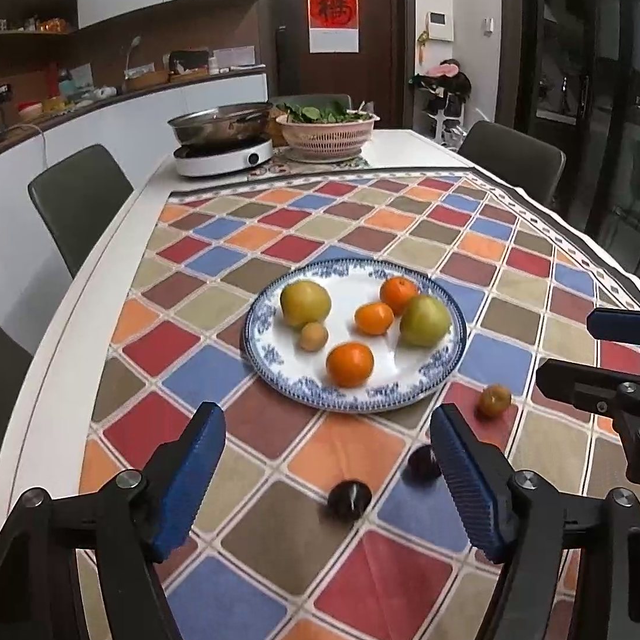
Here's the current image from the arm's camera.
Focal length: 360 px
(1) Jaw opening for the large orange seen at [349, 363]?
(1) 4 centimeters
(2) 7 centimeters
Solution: (1) 4 centimeters
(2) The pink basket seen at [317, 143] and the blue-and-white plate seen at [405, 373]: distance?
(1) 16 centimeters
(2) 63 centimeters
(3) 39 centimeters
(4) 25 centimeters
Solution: (2) 63 centimeters
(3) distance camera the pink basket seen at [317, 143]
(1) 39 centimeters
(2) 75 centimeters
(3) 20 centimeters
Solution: (2) 75 centimeters
